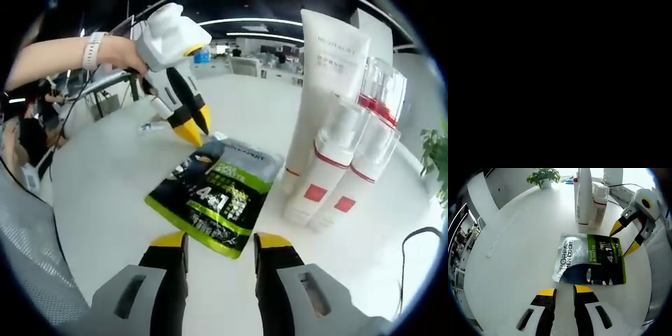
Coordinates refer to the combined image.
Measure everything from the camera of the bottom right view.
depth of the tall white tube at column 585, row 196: 10.7 centimetres.
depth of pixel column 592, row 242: 16.0 centimetres.
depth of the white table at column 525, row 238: 19.7 centimetres.
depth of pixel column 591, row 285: 12.0 centimetres.
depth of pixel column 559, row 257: 15.3 centimetres.
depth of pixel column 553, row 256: 15.8 centimetres.
